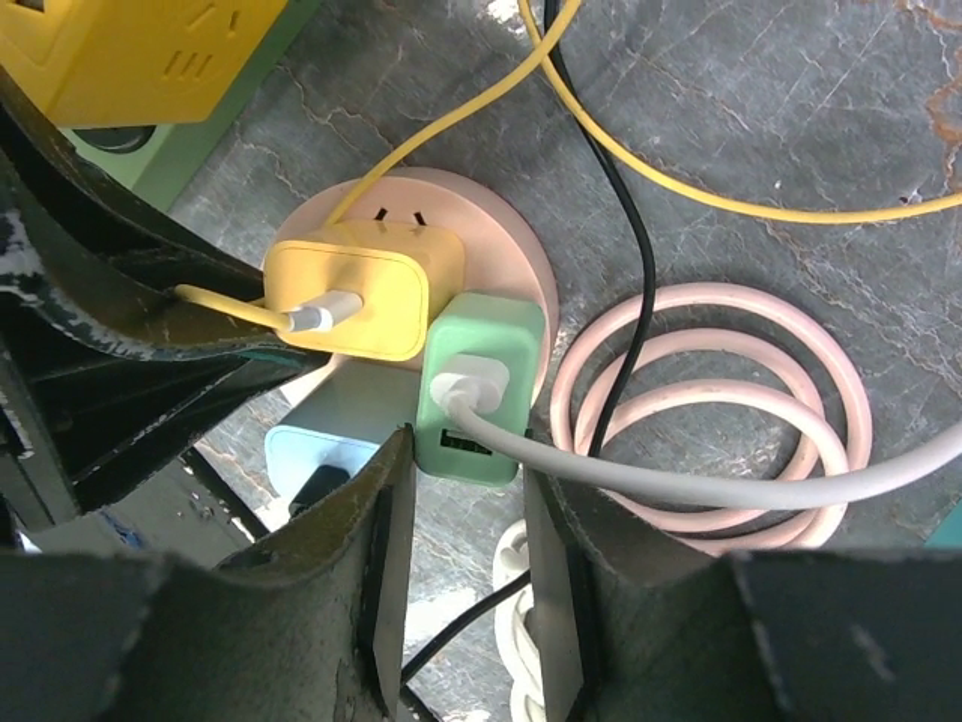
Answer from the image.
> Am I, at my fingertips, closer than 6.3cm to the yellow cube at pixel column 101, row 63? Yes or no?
No
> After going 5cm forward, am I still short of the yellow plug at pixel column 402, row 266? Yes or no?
No
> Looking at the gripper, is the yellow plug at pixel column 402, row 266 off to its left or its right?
Left
